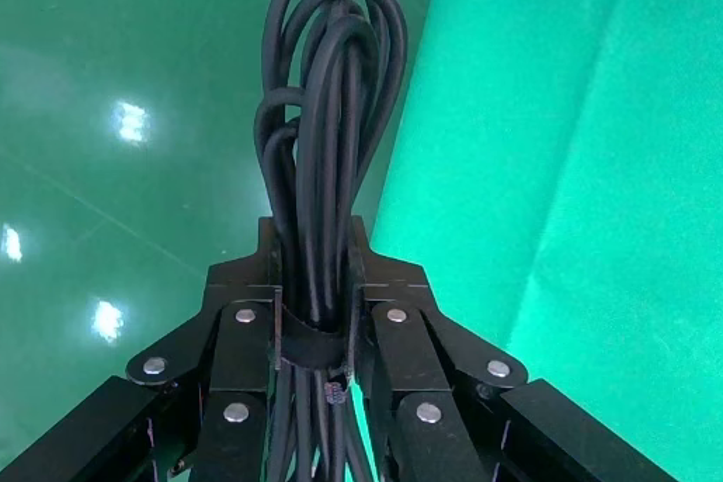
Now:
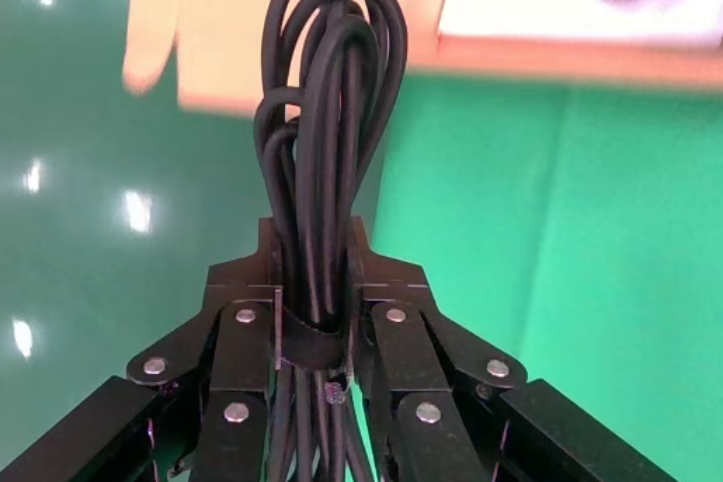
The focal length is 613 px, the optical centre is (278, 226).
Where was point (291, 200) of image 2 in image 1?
on the gripper
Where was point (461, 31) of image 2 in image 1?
out of view
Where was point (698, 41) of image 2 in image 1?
out of view
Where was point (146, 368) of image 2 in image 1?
on the gripper
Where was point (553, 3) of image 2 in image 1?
out of view
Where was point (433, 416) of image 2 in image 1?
on the gripper
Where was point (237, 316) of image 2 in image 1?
on the gripper
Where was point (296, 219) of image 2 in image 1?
on the gripper
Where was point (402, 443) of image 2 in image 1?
on the gripper
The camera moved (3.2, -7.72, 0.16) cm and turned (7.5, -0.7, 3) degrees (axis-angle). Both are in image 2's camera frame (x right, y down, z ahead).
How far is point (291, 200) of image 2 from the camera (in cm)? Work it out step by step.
Same point in image 1: it moves with the camera, so can't triangulate
Depth ≈ 15.3 cm
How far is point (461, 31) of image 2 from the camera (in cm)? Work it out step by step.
Same point in image 1: out of view, so can't triangulate
Depth ≈ 35.7 cm
